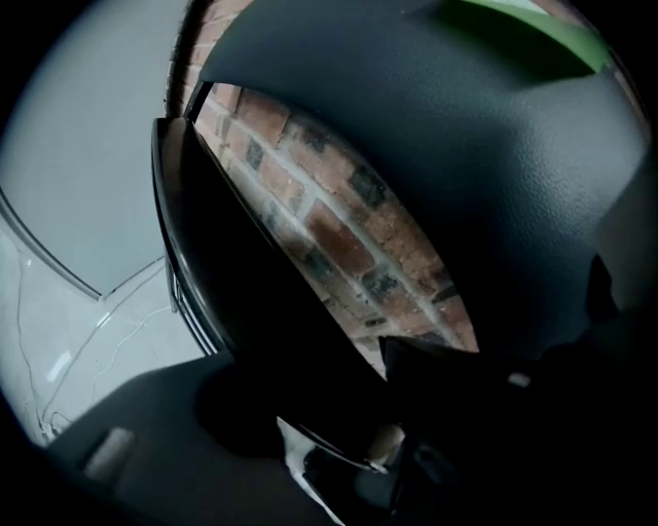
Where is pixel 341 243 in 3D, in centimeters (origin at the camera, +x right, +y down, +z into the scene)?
(1.2, -2.2, 18.1)

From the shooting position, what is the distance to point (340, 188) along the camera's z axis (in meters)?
0.147

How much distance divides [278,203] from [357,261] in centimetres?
13.5

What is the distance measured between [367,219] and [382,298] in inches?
4.01

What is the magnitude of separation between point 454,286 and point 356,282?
0.375ft

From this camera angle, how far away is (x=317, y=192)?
163 mm

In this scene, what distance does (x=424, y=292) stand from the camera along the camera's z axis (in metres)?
0.154

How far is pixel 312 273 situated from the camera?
0.239 m

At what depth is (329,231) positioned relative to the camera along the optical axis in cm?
18.1

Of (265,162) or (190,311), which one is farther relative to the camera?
(190,311)

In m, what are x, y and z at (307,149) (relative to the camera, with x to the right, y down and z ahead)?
(-0.025, -0.120, 0.141)

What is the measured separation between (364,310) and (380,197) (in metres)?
0.157

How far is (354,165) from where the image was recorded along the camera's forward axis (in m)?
0.128

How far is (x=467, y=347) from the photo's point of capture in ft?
0.500

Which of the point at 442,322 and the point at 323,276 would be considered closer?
the point at 442,322

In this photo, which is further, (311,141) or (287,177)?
(287,177)

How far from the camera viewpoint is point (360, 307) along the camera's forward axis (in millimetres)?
221
